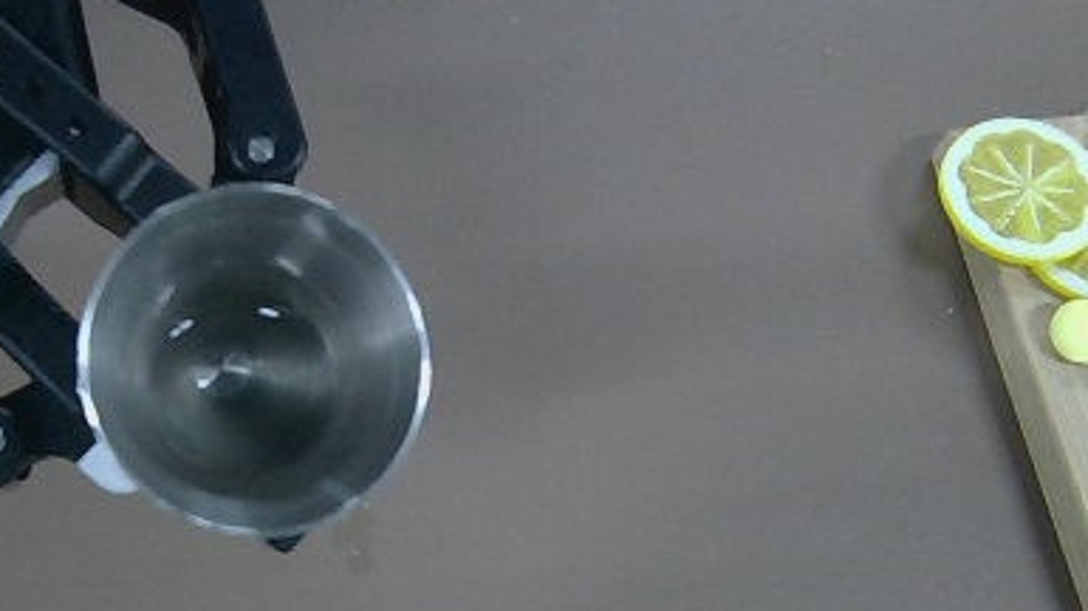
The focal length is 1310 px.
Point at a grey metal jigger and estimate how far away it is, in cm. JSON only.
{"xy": [250, 338], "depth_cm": 20.3}
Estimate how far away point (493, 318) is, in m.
0.45
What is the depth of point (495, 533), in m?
0.43
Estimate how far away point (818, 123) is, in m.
0.49
